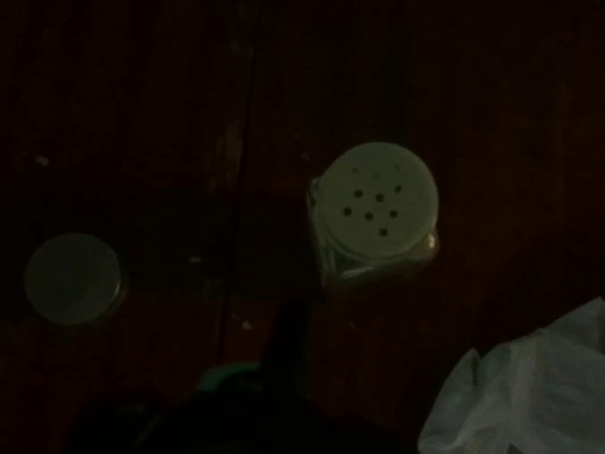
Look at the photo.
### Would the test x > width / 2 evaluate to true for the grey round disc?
no

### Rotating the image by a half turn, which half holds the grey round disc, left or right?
right

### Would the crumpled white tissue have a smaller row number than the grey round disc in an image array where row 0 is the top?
no

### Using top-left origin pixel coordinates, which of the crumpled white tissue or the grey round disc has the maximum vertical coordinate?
the crumpled white tissue

